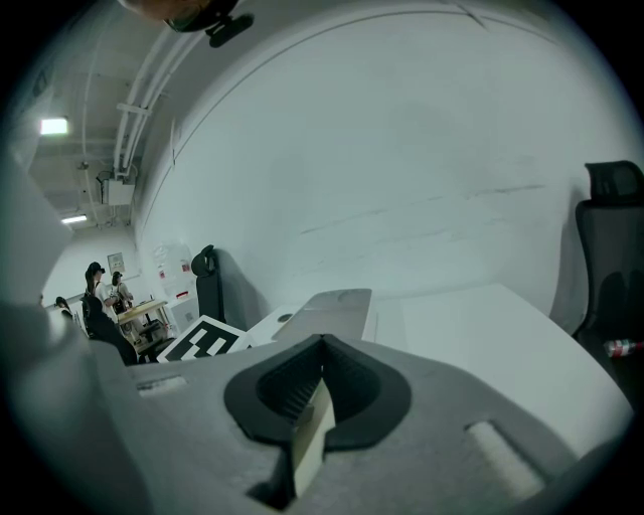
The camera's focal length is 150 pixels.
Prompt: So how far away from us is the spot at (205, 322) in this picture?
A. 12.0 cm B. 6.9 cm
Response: A.

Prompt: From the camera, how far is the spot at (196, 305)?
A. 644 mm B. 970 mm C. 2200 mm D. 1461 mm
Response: B.

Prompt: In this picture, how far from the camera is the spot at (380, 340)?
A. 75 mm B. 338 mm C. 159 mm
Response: B.

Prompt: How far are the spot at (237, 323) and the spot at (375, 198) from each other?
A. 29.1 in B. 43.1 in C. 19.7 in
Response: B.

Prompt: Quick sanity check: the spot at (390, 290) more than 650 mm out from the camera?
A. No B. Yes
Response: A.

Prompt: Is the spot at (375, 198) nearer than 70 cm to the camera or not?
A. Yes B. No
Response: A.

